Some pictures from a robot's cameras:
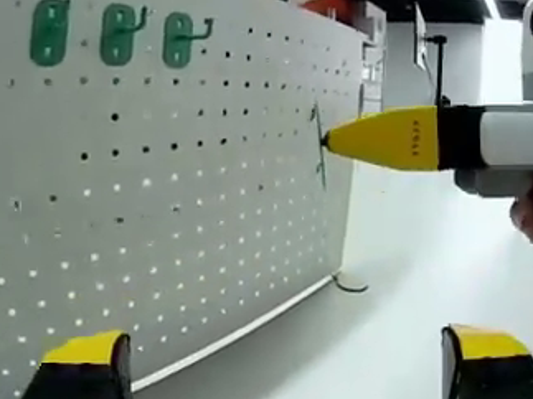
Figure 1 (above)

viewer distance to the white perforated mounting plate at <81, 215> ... 23 cm.
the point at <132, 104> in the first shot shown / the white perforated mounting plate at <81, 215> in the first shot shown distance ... 9 cm.
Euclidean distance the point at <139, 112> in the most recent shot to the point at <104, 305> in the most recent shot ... 16 cm.
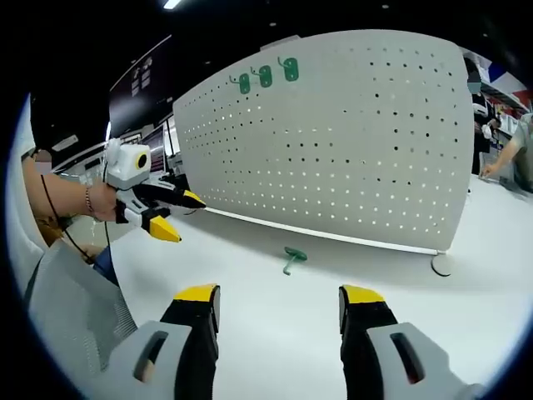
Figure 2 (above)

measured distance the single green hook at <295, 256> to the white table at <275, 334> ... 14 cm.
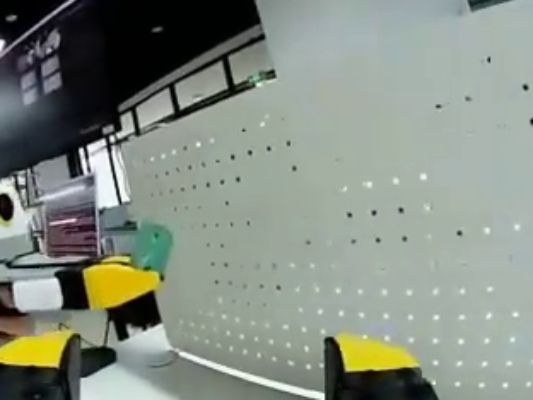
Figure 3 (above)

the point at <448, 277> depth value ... 29 cm.
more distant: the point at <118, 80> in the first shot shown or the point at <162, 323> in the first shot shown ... The point at <162, 323> in the first shot shown.
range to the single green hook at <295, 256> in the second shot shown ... 30 cm.
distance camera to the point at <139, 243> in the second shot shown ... 39 cm.
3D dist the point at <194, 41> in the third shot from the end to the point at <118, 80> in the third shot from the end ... 7 cm.
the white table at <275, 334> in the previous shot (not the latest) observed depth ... 17 cm.
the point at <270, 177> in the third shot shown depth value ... 38 cm.
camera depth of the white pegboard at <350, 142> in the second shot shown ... 24 cm.
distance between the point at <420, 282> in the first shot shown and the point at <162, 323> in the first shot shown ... 40 cm.
